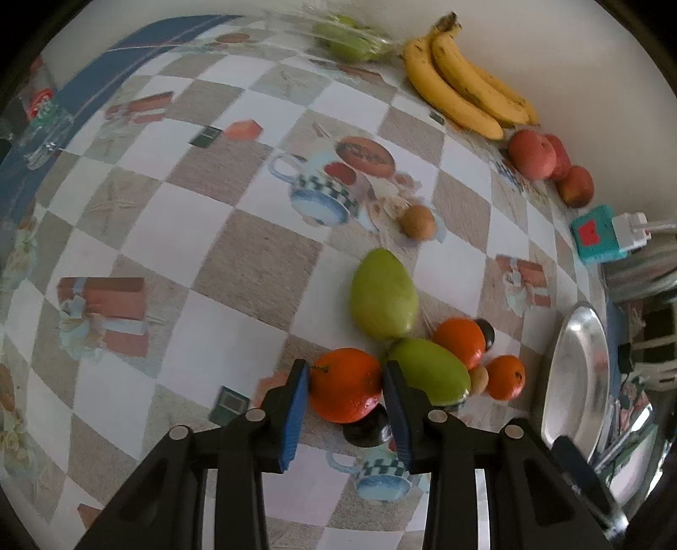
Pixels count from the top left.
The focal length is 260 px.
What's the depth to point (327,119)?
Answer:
~18.7 centimetres
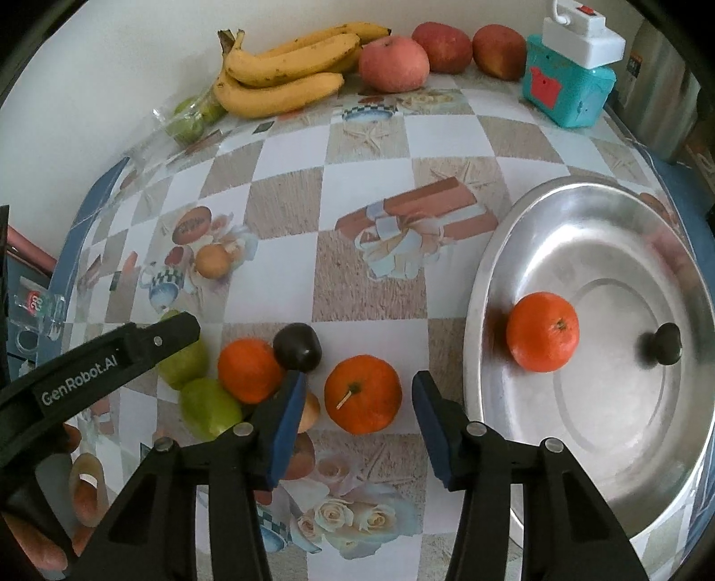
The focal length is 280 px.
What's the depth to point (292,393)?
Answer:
~9.7 centimetres
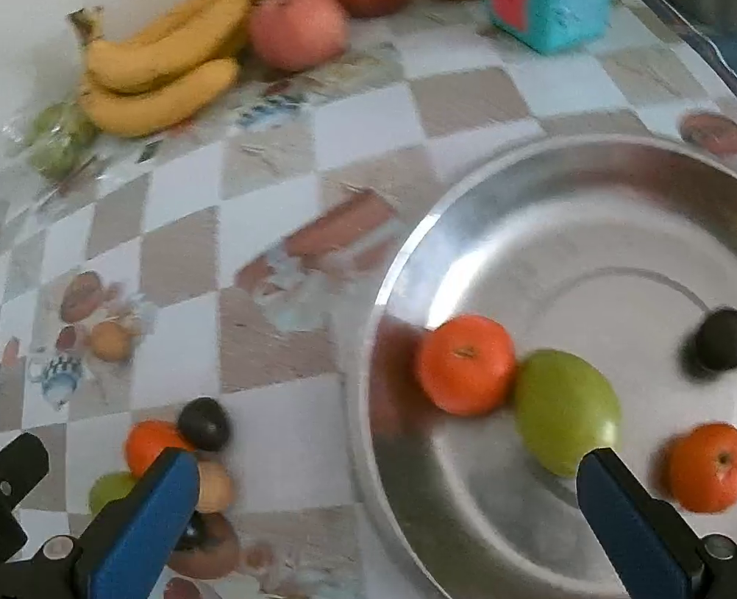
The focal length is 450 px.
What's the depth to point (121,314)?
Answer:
~26.2 centimetres
